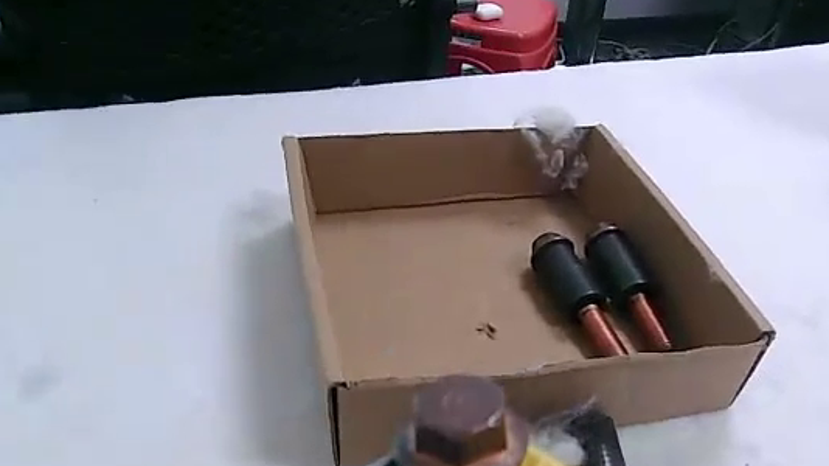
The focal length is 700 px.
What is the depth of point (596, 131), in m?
0.390
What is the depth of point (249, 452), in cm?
26.1
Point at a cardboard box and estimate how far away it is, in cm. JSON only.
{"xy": [418, 226], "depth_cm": 38.0}
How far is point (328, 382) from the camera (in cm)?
24.3
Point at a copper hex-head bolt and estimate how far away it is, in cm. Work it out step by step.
Pixel: (463, 443)
Edge pixels: (413, 415), (524, 455)
Size in the image = √((524 - 413)² + (455 - 415)²) = 118 px
Real size ≈ 2.0 cm
Depth = focal length · real size / size in the image = 700 · 2.0 / 118 = 11.9 cm
